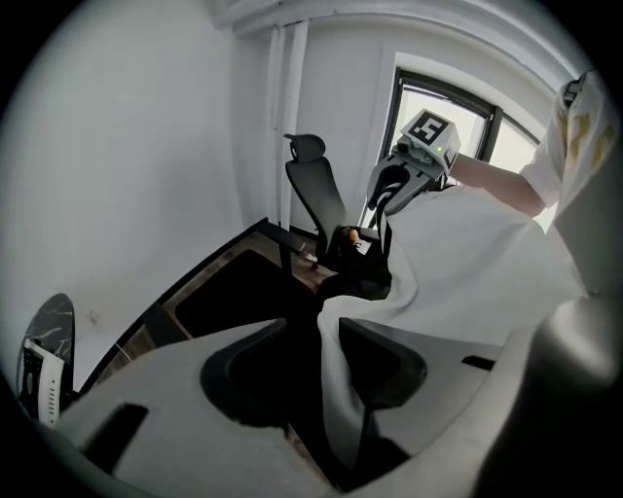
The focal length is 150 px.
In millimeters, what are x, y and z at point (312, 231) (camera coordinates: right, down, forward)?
(12, -191, 1661)

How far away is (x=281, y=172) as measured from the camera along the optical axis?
1.197 m

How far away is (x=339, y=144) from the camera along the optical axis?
102.9 cm

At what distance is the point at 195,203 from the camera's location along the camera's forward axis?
97.2 centimetres

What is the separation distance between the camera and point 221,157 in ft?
3.287

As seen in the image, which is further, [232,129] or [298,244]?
[232,129]

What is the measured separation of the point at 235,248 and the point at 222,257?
172 millimetres

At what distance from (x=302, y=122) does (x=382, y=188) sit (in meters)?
1.219

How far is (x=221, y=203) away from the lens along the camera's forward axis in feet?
3.950

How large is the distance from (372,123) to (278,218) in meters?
1.211

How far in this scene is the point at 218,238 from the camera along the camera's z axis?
1317 mm

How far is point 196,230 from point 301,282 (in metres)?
1.035

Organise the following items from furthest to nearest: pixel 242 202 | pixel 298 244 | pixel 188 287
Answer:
pixel 242 202 > pixel 188 287 > pixel 298 244

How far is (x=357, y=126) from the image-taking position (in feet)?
2.946

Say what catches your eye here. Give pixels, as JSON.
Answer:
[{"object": "cloth", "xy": [467, 263]}]

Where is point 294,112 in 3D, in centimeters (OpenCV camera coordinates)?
(-13.0, -101.1, 86.1)

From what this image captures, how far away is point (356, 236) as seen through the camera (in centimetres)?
100.7

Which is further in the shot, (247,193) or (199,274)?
(247,193)
